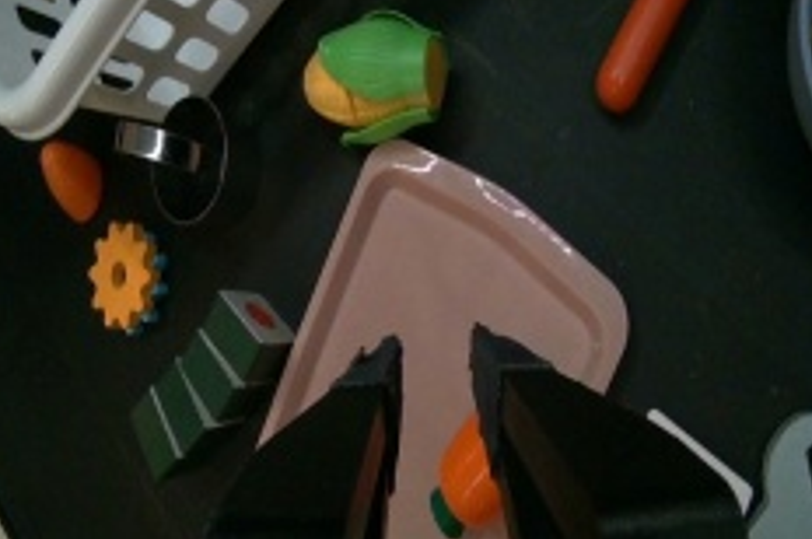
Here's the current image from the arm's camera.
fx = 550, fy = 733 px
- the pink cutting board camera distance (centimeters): 28.8
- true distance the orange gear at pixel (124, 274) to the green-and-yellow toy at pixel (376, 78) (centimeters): 23.1
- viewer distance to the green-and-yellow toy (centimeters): 27.7
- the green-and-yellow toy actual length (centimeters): 7.7
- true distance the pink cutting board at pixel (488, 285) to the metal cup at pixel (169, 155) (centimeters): 18.0
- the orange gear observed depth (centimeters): 39.2
